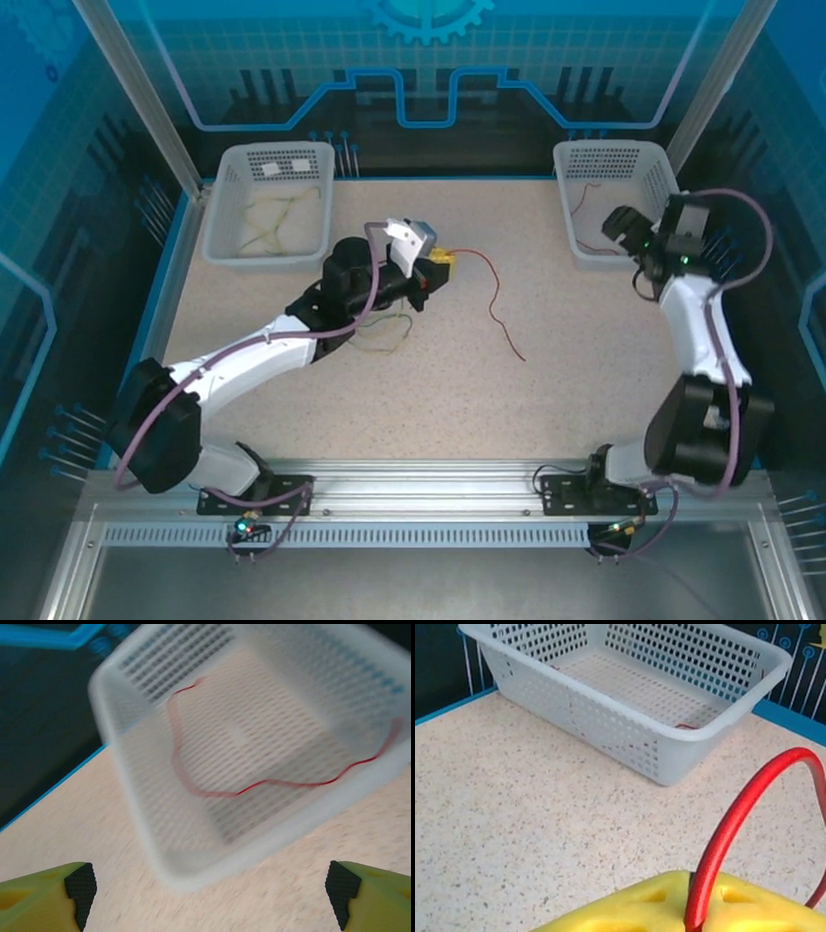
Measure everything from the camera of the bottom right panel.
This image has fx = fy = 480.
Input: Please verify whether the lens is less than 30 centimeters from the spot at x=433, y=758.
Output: no
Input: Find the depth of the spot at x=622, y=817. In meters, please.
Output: 0.496 meters
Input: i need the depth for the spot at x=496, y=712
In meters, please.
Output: 0.617 meters
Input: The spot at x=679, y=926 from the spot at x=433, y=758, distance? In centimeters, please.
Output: 52.0 centimeters
